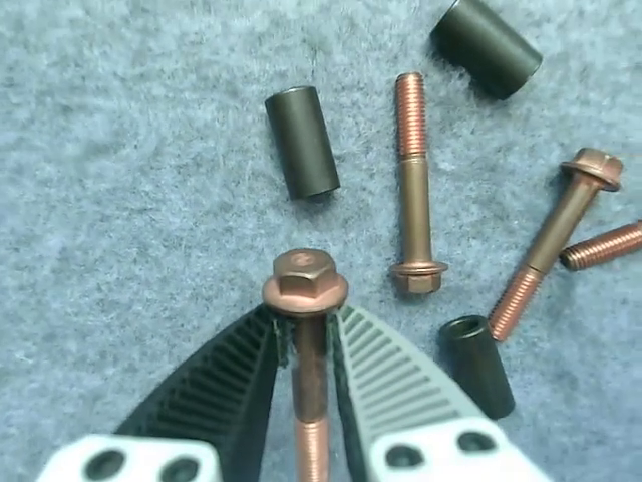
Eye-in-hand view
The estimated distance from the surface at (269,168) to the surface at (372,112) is 4.2cm.
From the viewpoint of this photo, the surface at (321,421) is 11.9cm away.
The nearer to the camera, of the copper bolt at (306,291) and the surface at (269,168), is the copper bolt at (306,291).
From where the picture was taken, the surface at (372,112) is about 16.0cm away.
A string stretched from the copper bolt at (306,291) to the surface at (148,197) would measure 8.3cm.
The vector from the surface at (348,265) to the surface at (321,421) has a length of 6.2cm.
